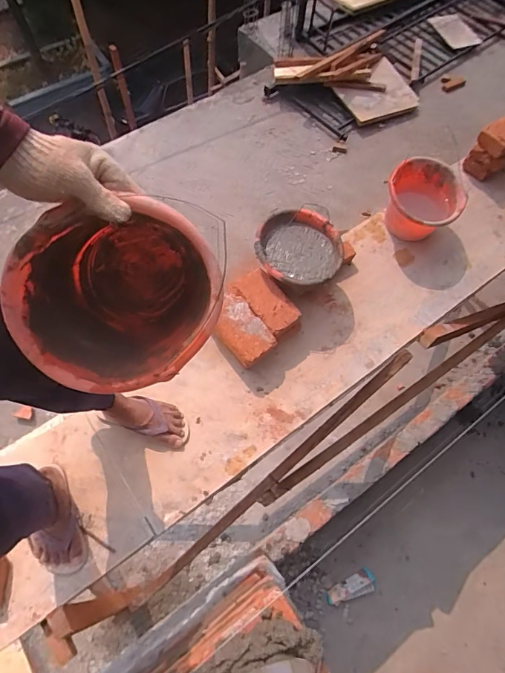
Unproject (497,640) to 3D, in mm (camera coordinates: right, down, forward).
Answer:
(1100, 1367, 1883)

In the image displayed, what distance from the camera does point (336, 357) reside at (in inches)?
47.31

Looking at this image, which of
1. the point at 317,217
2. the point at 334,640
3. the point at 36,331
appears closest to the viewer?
the point at 36,331

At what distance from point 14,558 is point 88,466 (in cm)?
24.6

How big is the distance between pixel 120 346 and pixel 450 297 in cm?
105.1

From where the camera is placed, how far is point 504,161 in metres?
1.381

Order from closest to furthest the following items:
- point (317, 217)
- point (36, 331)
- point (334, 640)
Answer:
point (36, 331), point (317, 217), point (334, 640)

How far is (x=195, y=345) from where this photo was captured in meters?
0.520

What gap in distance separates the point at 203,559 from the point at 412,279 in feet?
5.384

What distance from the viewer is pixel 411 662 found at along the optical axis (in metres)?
1.849

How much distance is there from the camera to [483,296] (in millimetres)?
2590

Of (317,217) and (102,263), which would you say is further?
(317,217)

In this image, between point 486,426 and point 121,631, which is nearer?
point 121,631

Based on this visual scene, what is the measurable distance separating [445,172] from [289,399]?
0.867 meters

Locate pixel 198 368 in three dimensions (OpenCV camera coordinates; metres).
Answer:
(-0.150, 0.088, 1.168)

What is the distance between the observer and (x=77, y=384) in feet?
1.722

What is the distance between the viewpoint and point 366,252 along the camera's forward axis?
1.342 meters

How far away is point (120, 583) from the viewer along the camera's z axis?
6.500 feet

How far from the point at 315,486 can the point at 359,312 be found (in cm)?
120.2

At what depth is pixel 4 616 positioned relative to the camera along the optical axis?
92.0 centimetres

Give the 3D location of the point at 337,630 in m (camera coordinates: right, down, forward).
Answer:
(0.381, 1.315, 1.877)

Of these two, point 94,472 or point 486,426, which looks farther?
point 486,426

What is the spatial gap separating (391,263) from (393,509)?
1.365 meters
